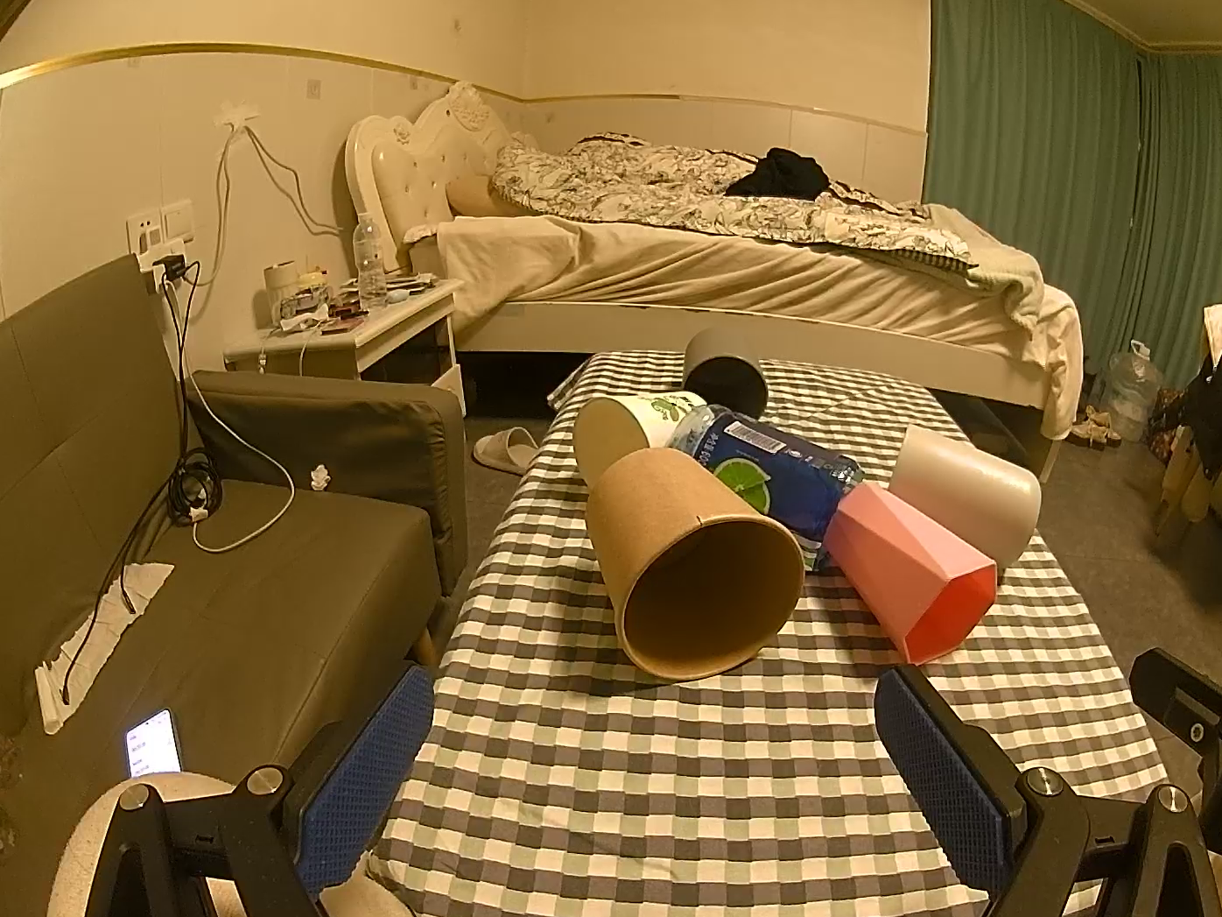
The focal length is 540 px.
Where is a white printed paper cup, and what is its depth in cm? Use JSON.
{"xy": [621, 432], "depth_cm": 32.7}
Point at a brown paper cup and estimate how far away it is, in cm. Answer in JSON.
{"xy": [691, 563], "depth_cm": 29.9}
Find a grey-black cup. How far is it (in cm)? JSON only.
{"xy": [726, 375], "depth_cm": 41.8}
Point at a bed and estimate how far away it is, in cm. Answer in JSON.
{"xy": [743, 274], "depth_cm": 122.6}
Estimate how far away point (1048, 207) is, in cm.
210.0
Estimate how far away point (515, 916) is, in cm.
15.0
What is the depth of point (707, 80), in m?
2.046
